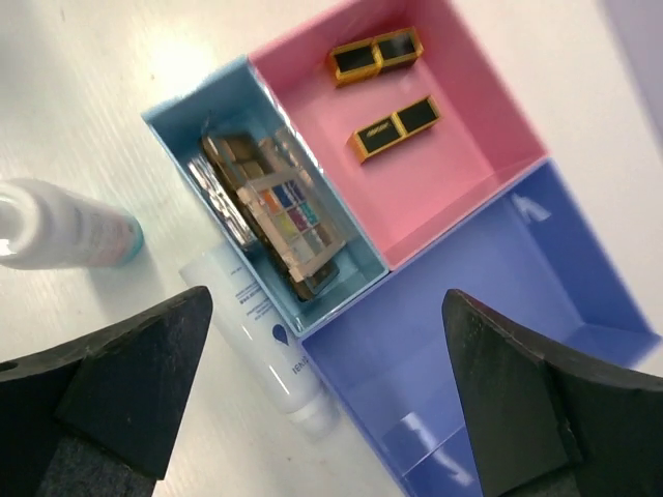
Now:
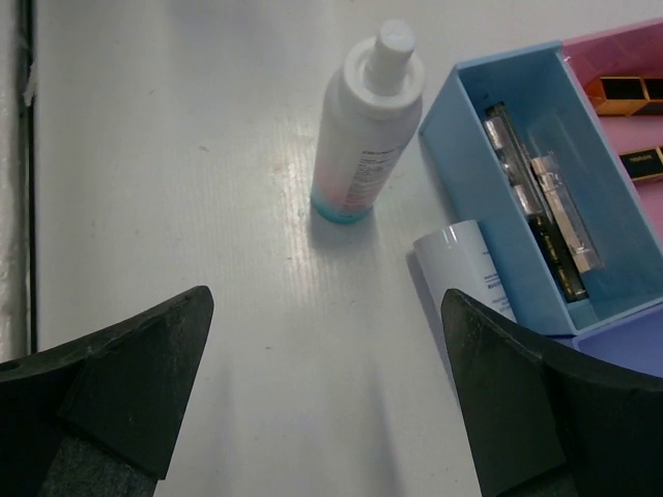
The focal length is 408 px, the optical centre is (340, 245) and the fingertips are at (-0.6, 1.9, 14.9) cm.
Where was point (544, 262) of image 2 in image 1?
[262, 282]
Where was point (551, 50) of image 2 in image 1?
[244, 66]
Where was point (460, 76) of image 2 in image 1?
[153, 124]
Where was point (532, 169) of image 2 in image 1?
[238, 201]
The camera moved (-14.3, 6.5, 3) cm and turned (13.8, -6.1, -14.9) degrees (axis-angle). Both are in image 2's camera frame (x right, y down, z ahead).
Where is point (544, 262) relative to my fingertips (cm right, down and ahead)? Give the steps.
In image 1: (262, 282)
Lens distortion: small
Corrected for the turn = (262, 282) rotated by (-13.8, 6.1, 14.9) degrees = (283, 366)
Parallax in x = 283 - 544 = -261 px
Pixels from centre = 283 - 340 = -57 px
Depth = (focal length * move right - pixels from centre * move ahead) / parallax = (408 * (-14.3) - (-57) * 3) / (-261) = (-5834.4 - (-171)) / (-261) = -5663.4 / (-261) = 21.7 cm
Right of the camera = (x - centre x) * depth / focal length = (544 - 340) * 21.7 / 408 = 10.8 cm
Down from the camera = (y - centre y) * depth / focal length = (262 - 245) * 21.7 / 408 = 0.9 cm
Offset = (right, down, depth) - fingertips = (10.8, 0.9, 21.7) - (-0.6, 1.9, 14.9) = (11.4, -1.0, 6.8) cm
Between the fingers? no
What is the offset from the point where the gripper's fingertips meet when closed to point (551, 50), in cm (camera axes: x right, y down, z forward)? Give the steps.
In image 1: (244, 66)
Lens distortion: small
Corrected for the turn = (244, 66) rotated by (-13.8, 6.1, 14.9) degrees = (327, 163)
Parallax in x = 327 - 551 = -224 px
Pixels from centre = 327 - 340 = -13 px
Depth = (focal length * move right - pixels from centre * move ahead) / parallax = (408 * (-14.3) - (-13) * 3) / (-224) = (-5834.4 - (-39)) / (-224) = -5795.4 / (-224) = 25.9 cm
Right of the camera ≈ 13.6 cm
Down from the camera ≈ -12.5 cm
Offset = (right, down, depth) - fingertips = (13.6, -12.5, 25.9) - (-0.6, 1.9, 14.9) = (14.2, -14.4, 11.0) cm
Between the fingers? no
